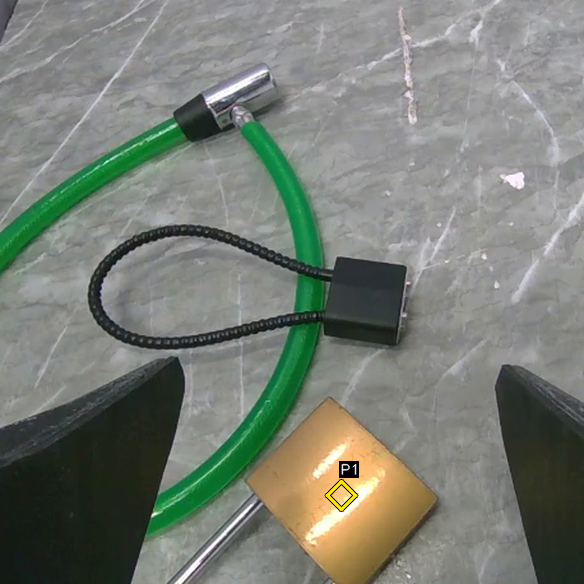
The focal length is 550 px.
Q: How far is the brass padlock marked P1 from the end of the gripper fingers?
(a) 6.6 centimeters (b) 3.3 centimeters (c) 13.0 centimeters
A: (a)
